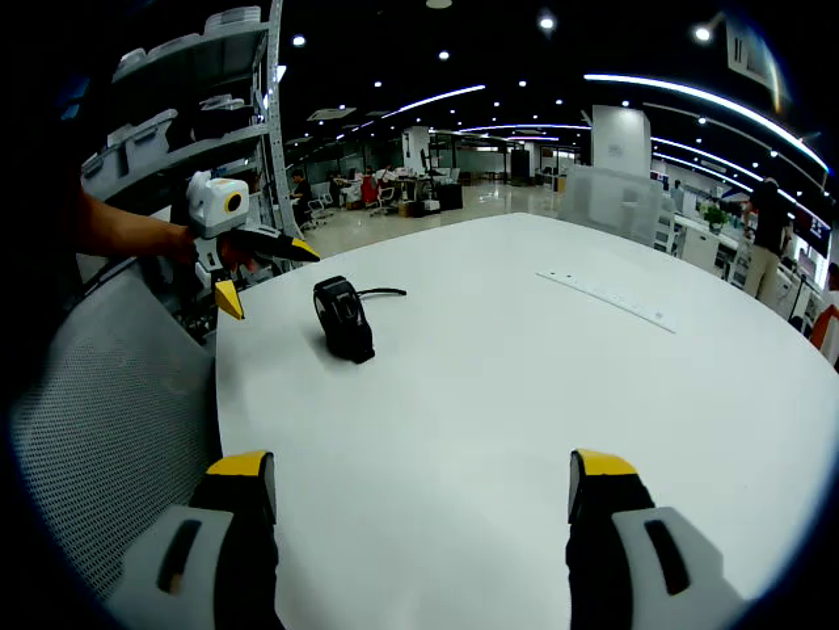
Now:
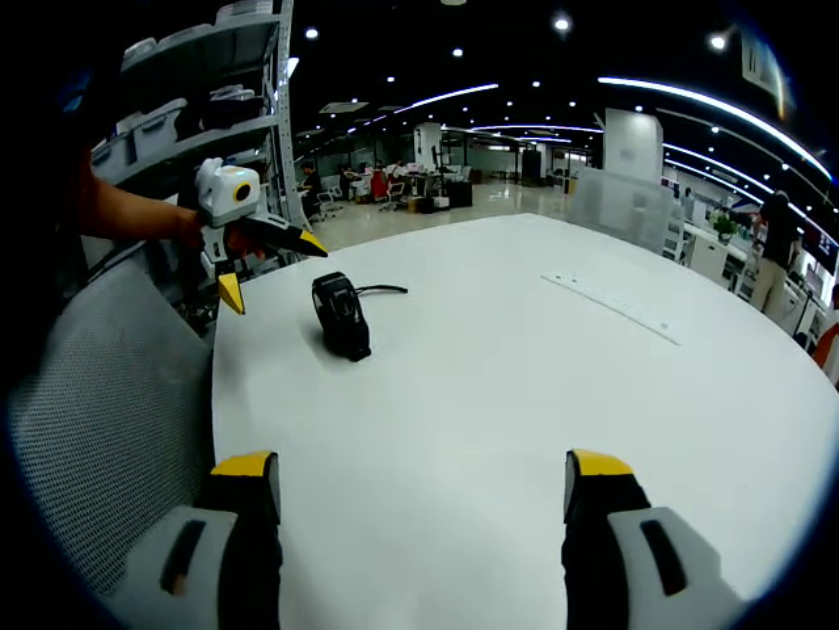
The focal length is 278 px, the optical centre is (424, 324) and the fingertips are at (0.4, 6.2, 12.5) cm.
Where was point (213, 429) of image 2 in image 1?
[220, 437]
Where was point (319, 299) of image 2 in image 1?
[321, 303]
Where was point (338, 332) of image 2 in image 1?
[341, 335]
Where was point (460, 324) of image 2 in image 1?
[461, 323]
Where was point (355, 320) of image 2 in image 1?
[358, 323]
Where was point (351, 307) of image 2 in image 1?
[354, 310]
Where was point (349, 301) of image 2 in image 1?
[351, 304]
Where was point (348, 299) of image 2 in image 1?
[350, 302]
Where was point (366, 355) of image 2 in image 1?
[370, 357]
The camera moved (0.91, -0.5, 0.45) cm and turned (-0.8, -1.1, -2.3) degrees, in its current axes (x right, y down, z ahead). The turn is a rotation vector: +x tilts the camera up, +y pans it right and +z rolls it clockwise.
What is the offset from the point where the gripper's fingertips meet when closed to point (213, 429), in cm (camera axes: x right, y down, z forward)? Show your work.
Same point in image 1: (220, 437)
Lens distortion: too large to triangulate
Depth ≈ 22.0 cm
Right of the camera ≈ -22.8 cm
Down from the camera ≈ 11.4 cm
Offset = (right, down, depth) - fingertips = (-22.8, 11.4, 22.0) - (0.4, 6.2, 12.5) = (-23.2, 5.2, 9.5) cm
Would closing now pinch that exact spot? no
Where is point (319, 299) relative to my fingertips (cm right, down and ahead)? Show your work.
Same point in image 1: (321, 303)
Lens distortion: small
Without the rotation = (321, 303) rotated by (0.8, 1.1, 2.3) degrees = (328, 295)
Shift in x = 328 - 319 = 9 px, too small to triangulate
Depth ≈ 31.5 cm
Right of the camera ≈ -12.6 cm
Down from the camera ≈ -3.0 cm
Offset = (right, down, depth) - fingertips = (-12.6, -3.0, 31.5) - (0.4, 6.2, 12.5) = (-13.0, -9.2, 19.0) cm
Would closing now pinch that exact spot? no
